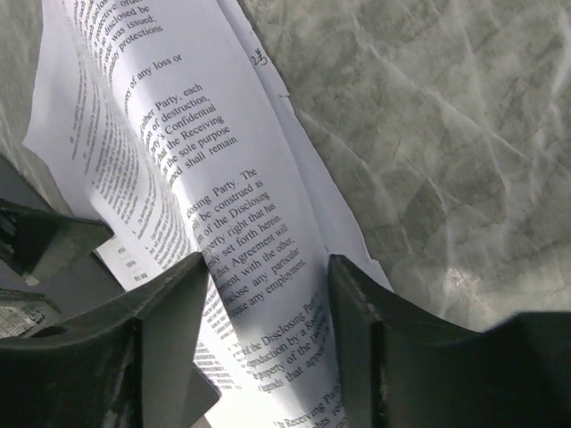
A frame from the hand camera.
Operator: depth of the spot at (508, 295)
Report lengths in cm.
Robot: 13 cm.
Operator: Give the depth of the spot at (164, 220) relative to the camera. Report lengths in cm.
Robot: 22 cm.
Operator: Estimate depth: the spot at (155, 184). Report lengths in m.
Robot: 0.21 m.
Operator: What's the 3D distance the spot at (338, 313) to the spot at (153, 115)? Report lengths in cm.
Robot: 9 cm.
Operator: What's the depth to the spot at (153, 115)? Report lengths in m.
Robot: 0.13 m.
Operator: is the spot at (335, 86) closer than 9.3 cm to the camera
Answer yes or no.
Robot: No.
